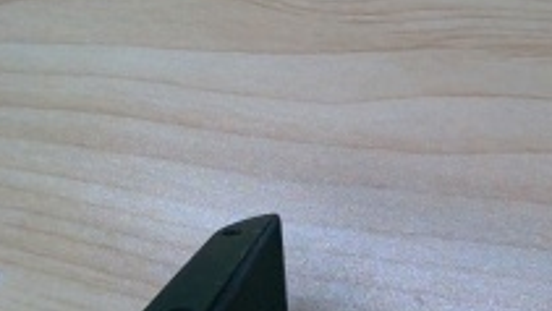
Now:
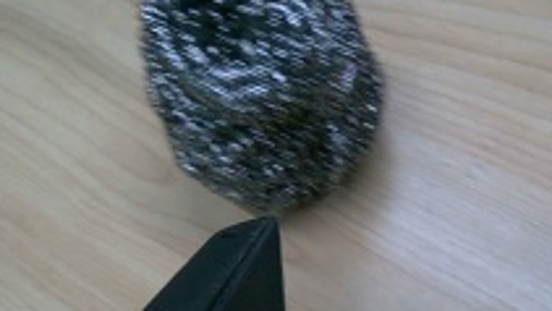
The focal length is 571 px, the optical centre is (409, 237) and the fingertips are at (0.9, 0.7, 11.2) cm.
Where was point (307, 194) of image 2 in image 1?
out of view
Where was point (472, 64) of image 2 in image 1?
[7, 123]
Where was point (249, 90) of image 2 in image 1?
out of view
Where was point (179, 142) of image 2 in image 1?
out of view
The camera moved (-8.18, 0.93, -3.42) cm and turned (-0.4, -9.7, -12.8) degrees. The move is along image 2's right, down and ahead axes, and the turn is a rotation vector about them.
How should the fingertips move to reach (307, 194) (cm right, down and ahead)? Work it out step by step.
Same point in image 1: out of view, so can't triangulate
Estimated depth ≈ 14.3 cm
Right of the camera = (x - centre x) · depth / focal length = (307 - 409) · 14.3 / 571 = -2.6 cm
Down from the camera = (y - centre y) · depth / focal length = (194 - 237) · 14.3 / 571 = -1.1 cm
Offset = (right, down, depth) - fingertips = (-2.6, -1.1, 14.3) - (0.9, 0.7, 11.2) = (-3.5, -1.8, 3.1) cm
Between the fingers? no
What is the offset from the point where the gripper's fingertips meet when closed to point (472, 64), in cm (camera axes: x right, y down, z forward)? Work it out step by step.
Same point in image 1: (7, 123)
Lens distortion: small
With the camera's turn undone = (7, 123) rotated by (0.4, 9.7, 12.8) degrees = (167, 61)
Shift in x = 167 - 472 = -305 px
Pixels from centre = 167 - 409 = -242 px
Depth = (focal length · move right - pixels from centre · move ahead) / shift = (571 · (-8.18) - (-242) · (-3.42)) / (-305) = (-4670.78 - 827.64) / (-305) = -5498.42 / (-305) = 18.0 cm
Right of the camera = (x - centre x) · depth / focal length = (472 - 409) · 18.0 / 571 = 2.0 cm
Down from the camera = (y - centre y) · depth / focal length = (64 - 237) · 18.0 / 571 = -5.5 cm
Offset = (right, down, depth) - fingertips = (2.0, -5.5, 18.0) - (0.9, 0.7, 11.2) = (1.1, -6.2, 6.8) cm
Between the fingers? no
